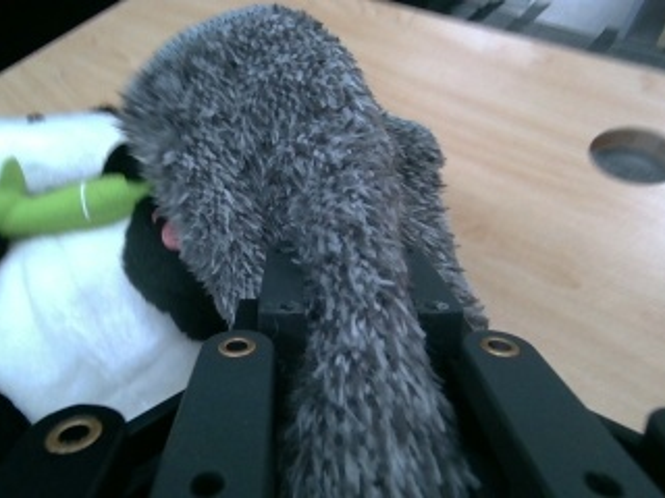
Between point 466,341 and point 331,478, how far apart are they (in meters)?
0.031

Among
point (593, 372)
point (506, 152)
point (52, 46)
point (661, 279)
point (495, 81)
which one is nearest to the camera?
point (593, 372)

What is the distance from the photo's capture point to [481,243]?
26.1cm

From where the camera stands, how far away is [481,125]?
0.317m

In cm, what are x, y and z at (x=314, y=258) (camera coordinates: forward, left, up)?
(8.5, 0.3, -0.2)

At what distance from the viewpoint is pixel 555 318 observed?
23.0 cm

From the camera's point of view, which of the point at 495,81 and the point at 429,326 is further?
the point at 495,81

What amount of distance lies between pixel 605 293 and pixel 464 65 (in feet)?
0.689

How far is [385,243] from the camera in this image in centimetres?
8.5

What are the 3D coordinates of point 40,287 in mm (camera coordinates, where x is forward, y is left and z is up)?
(153, 104, -14)

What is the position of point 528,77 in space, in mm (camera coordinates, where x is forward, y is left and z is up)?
(340, -143, 126)

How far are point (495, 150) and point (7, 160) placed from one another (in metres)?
0.275

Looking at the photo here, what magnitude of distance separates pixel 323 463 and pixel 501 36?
39.6 centimetres

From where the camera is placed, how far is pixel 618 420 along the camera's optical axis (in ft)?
0.658

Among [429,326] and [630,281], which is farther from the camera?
[630,281]

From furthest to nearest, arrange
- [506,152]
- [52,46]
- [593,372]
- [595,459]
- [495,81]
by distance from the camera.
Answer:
[52,46] → [495,81] → [506,152] → [593,372] → [595,459]

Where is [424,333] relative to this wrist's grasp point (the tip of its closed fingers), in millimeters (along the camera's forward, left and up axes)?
(-33, -14, -6)

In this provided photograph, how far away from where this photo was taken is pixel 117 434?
0.055m

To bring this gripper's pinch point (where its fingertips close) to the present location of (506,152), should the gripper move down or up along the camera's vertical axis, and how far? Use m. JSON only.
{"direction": "up", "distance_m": 0.071}

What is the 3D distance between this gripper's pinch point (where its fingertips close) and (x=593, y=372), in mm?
162

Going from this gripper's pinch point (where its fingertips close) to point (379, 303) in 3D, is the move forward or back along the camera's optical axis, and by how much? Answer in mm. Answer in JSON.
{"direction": "back", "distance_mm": 36}

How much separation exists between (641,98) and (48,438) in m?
0.374

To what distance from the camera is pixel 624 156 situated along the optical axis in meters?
0.294

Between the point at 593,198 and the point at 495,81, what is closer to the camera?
the point at 593,198

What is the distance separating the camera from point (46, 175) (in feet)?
0.626

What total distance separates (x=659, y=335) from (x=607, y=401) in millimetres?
44

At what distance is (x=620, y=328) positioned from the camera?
8.80 inches
